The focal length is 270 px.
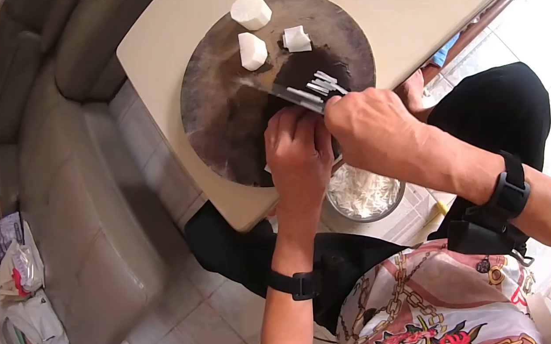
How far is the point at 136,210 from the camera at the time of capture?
922 mm

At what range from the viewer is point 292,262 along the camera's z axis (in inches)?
12.49

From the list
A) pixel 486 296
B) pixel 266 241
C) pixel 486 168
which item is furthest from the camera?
pixel 266 241

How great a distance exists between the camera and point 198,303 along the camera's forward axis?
107.0 cm

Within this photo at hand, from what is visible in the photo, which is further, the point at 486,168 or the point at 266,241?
the point at 266,241

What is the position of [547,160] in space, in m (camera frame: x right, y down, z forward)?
(0.915, -0.054, 0.568)

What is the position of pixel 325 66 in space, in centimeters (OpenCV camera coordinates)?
(6.5, -14.6, 34.8)

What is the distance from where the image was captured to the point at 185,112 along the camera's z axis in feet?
1.415

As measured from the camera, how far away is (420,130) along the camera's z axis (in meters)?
0.201

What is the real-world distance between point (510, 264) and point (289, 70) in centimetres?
43.1

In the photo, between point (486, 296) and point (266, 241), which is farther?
point (266, 241)

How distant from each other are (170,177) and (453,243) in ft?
3.749

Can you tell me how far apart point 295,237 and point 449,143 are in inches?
8.06

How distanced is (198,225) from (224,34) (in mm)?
331

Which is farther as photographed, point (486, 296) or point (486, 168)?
point (486, 296)

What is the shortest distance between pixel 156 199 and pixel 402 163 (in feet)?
3.422

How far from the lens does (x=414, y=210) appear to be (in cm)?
77.1

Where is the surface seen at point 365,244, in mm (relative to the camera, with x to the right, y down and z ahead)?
(159, 131, 451)

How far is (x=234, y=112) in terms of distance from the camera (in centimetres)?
39.7

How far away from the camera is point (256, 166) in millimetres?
379

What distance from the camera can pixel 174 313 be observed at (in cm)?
113.0

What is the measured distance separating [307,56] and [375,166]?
8.54 inches

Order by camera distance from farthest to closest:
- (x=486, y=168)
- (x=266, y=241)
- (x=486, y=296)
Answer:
(x=266, y=241) > (x=486, y=296) > (x=486, y=168)
